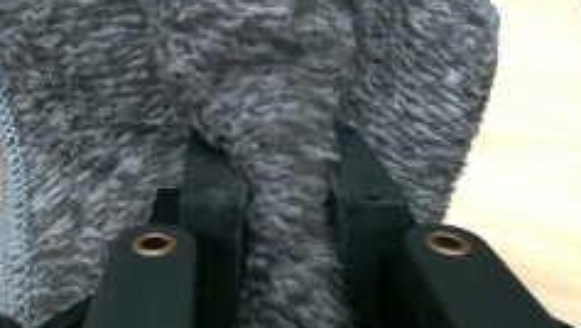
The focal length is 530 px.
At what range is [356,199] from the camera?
78mm

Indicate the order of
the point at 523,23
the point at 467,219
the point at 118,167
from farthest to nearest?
1. the point at 523,23
2. the point at 467,219
3. the point at 118,167

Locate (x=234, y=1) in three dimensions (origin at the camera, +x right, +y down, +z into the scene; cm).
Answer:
(-0.8, -2.4, 7.6)

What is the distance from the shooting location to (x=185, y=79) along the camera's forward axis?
0.265 feet

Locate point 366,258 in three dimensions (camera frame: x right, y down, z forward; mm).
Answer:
(11, 13, 79)

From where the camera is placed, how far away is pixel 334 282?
0.081 meters

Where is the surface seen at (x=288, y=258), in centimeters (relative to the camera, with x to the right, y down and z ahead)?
(-0.1, 1.4, 8.0)

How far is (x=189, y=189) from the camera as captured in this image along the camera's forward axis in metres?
0.075

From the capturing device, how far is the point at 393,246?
0.079 metres

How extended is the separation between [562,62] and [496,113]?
1.69 inches

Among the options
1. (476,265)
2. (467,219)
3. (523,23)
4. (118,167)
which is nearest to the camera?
(476,265)

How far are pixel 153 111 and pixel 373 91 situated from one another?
0.040m

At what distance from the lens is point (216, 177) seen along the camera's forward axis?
0.078m

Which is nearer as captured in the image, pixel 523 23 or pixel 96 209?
pixel 96 209

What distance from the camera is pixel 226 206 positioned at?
0.074 metres

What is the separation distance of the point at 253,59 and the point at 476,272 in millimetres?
41

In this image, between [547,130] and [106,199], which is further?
[547,130]

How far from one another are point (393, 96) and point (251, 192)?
3.5 centimetres

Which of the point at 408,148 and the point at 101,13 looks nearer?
the point at 101,13

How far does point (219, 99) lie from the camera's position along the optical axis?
0.080 metres

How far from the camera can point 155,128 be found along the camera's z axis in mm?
92

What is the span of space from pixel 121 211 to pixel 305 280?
0.112 ft
